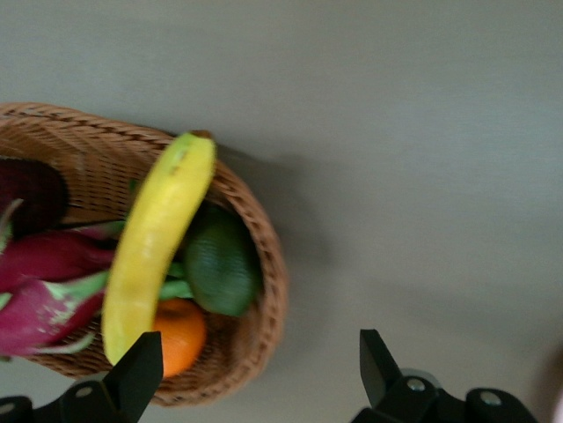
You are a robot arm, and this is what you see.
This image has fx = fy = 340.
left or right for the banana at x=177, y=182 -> left
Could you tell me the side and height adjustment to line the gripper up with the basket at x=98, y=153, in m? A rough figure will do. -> 0.16 m left, then 0.10 m up
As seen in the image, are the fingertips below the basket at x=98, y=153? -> yes
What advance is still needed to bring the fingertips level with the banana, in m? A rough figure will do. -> about 0.07 m
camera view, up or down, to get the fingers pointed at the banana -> up
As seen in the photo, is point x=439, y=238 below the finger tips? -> no
